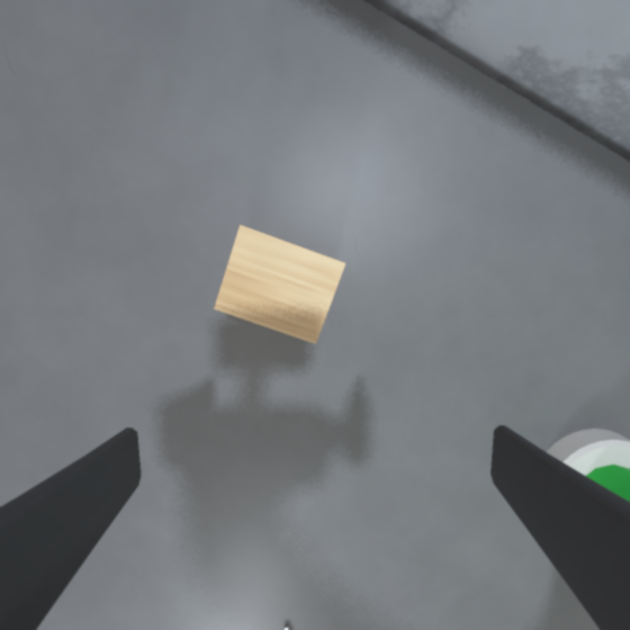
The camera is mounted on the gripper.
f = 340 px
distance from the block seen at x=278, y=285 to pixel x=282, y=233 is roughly 3.1 in
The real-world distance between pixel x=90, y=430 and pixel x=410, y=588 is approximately 12.1 in.
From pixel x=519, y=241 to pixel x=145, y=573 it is 16.3 in.
